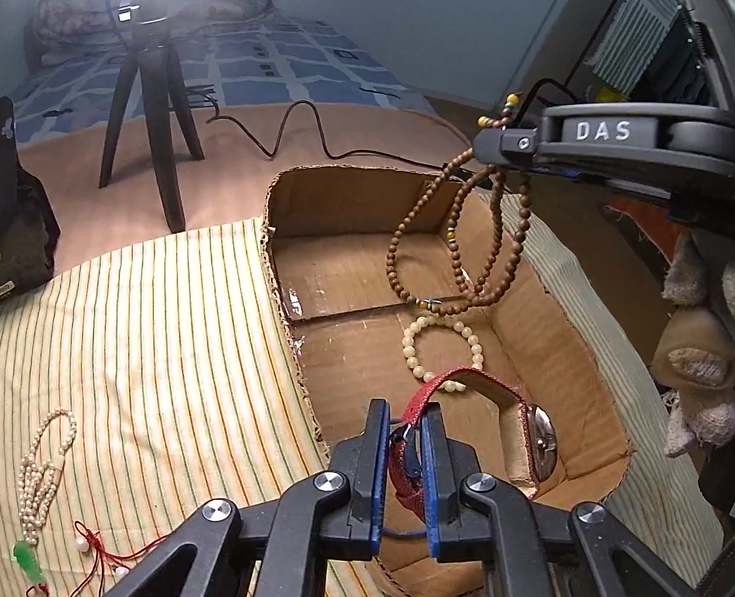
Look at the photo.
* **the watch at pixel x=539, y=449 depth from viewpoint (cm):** 11.3
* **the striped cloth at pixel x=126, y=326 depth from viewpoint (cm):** 19.7
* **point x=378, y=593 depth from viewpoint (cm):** 14.0
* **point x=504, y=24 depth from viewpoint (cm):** 134.3
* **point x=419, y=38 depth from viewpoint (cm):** 136.0
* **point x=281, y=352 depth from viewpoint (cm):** 21.6
